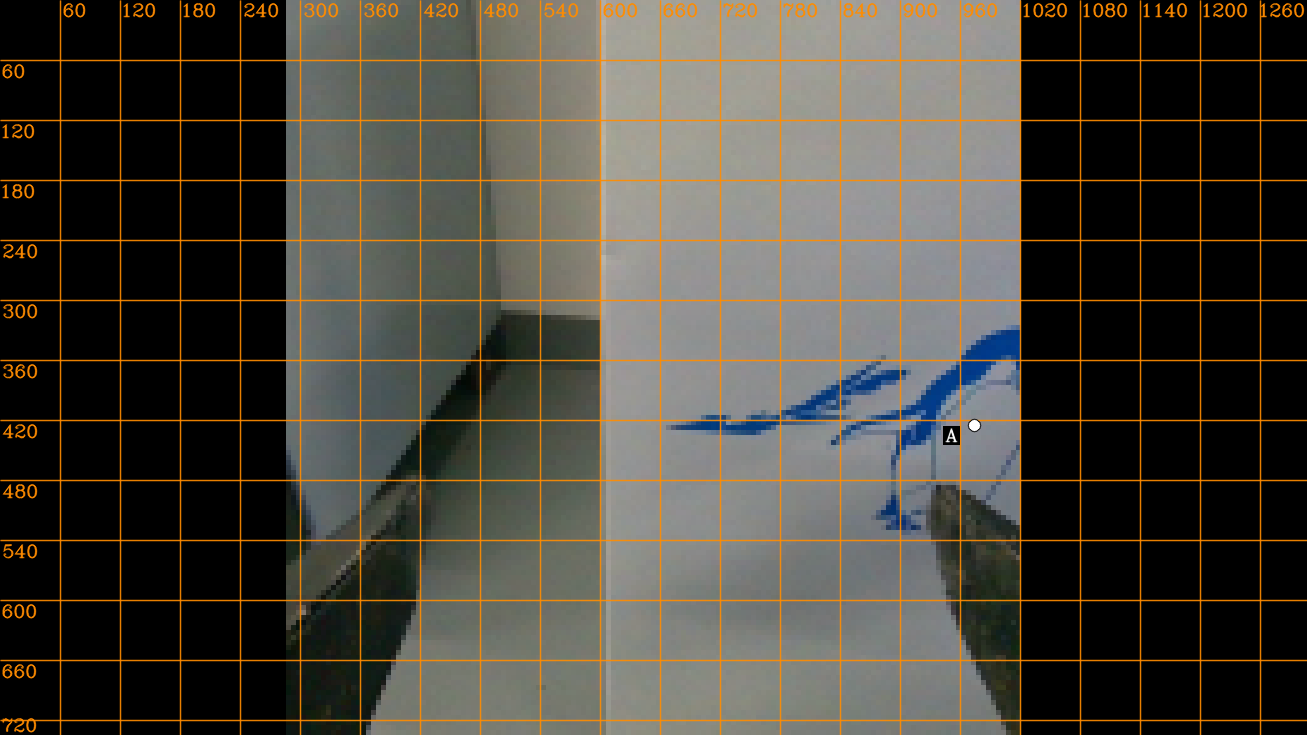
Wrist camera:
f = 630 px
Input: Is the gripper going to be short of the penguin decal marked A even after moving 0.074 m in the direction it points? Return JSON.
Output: {"value": true}
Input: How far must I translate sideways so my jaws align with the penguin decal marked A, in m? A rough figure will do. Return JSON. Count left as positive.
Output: {"left_m": -0.16}
